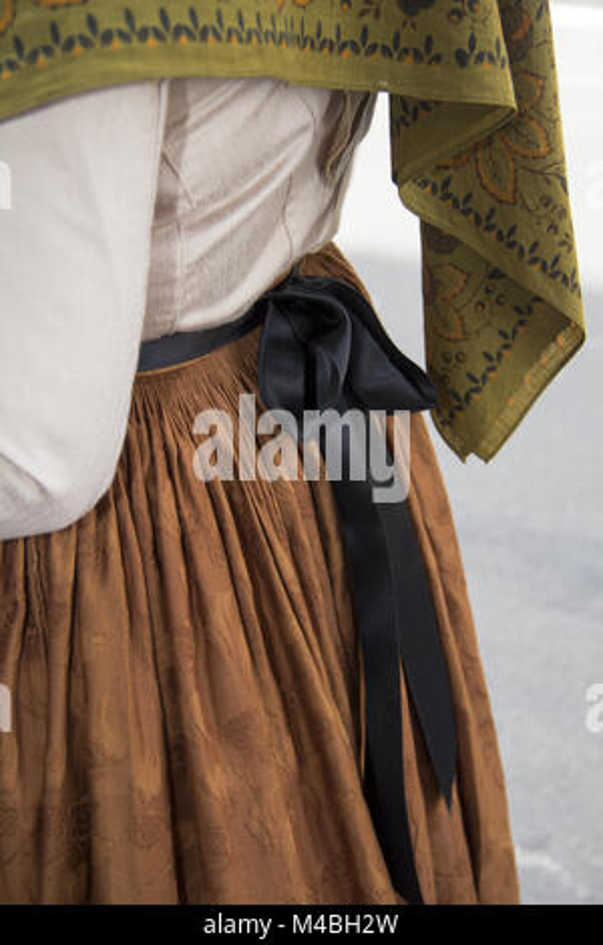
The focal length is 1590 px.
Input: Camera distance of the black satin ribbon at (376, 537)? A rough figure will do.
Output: roughly 1.5 m
